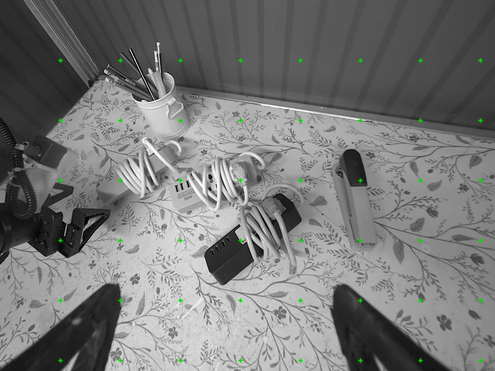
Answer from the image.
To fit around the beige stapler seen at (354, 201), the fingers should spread 1.9 inches.
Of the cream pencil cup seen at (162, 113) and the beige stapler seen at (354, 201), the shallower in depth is the beige stapler.
